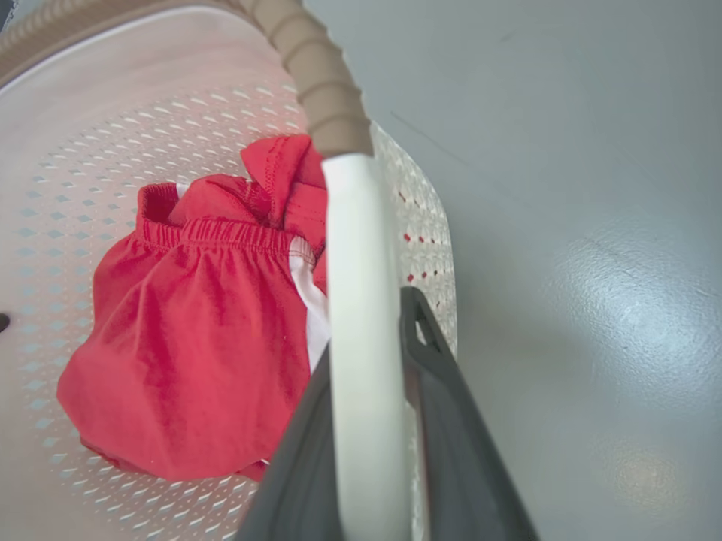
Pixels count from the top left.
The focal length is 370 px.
<question>Estimate the real-world distance between the surface at 49,261 and the surface at 669,473.</question>
<answer>355 millimeters</answer>
<question>Compute the norm of the vector from the surface at 635,403 to the surface at 631,312.</question>
<answer>40 millimeters</answer>
<question>From where this photo was taken, how far away is the surface at 625,175?</question>
<answer>157 millimeters</answer>
<question>distance from the surface at 643,271 to the surface at 184,263?</question>
<answer>208 millimeters</answer>
<question>Okay, the surface at 669,473 versus the surface at 49,261: which one's closer to the camera?</question>
<answer>The surface at 669,473</answer>
<question>What's the distance to the surface at 631,312 from the camera position?</question>
<answer>156 millimeters</answer>
